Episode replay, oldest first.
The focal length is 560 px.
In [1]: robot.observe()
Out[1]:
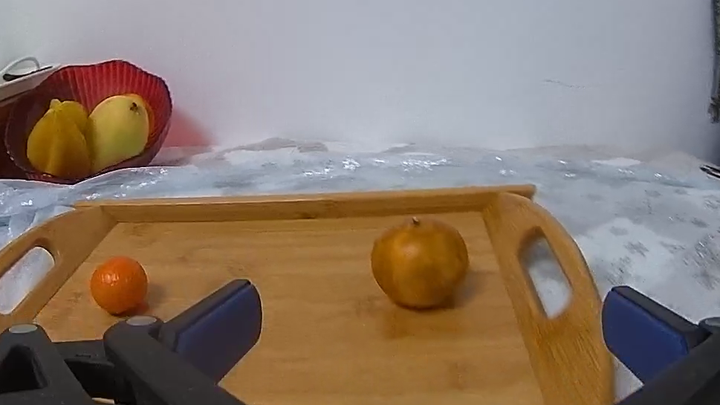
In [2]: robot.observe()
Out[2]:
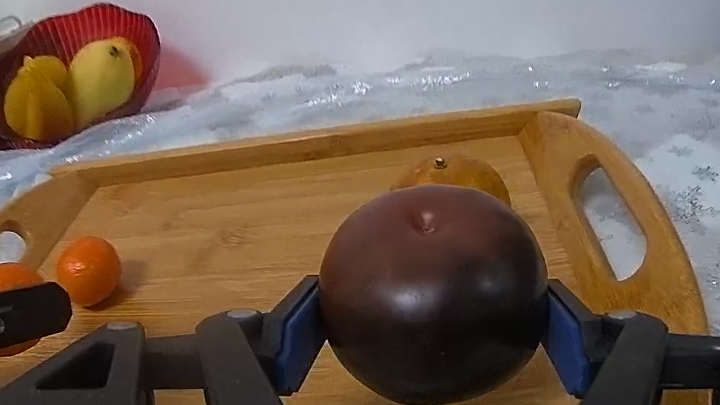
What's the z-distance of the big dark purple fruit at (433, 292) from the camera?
112 mm from the camera.
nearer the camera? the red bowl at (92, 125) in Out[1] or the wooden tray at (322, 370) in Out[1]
I'd say the wooden tray.
